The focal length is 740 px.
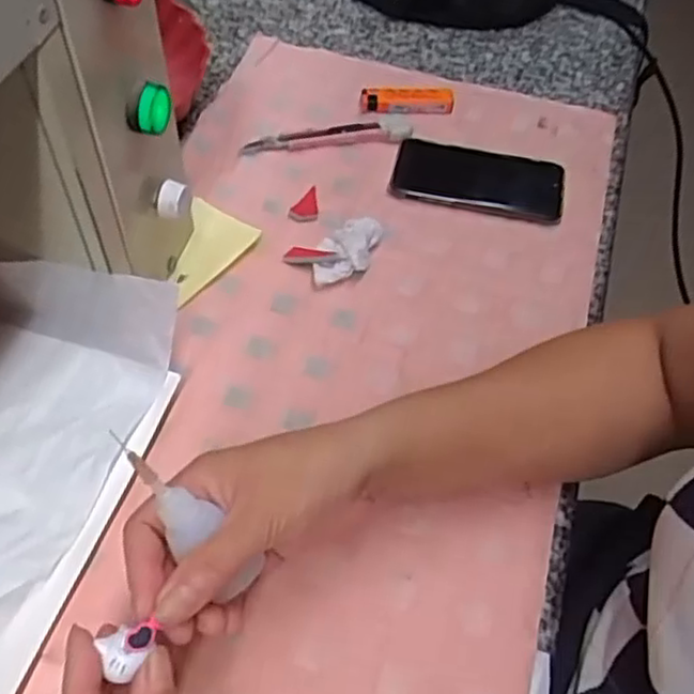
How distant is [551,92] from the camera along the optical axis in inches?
26.77

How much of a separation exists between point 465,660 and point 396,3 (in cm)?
61.5

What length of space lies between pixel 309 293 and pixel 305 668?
24.7 cm

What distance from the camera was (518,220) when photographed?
575mm

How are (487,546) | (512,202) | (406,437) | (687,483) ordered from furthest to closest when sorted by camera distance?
(512,202), (487,546), (406,437), (687,483)

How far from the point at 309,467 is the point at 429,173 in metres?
0.313

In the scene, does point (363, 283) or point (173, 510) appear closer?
point (173, 510)

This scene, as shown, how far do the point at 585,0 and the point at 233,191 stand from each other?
45.3cm

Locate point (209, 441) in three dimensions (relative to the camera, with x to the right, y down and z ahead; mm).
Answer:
(-84, 57, 452)

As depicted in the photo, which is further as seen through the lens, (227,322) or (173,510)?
(227,322)

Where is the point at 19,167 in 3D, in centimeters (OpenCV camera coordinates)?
(-18.0, -9.9, 40.7)

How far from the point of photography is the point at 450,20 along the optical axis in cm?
73.6

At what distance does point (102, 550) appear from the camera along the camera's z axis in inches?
15.80

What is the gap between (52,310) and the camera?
0.466 m

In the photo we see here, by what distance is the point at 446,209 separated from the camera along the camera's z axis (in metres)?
0.579

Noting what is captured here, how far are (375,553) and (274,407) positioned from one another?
0.113m

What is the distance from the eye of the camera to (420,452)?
0.382 m

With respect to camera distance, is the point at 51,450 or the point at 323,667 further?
the point at 51,450

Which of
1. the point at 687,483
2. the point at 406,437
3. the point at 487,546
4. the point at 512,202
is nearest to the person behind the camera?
the point at 687,483

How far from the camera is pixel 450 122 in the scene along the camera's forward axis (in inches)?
25.11

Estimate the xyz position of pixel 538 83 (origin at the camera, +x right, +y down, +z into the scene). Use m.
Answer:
(0.182, -0.250, 0.690)

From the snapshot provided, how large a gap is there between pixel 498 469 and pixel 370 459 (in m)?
0.083

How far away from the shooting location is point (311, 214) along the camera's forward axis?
22.20 inches
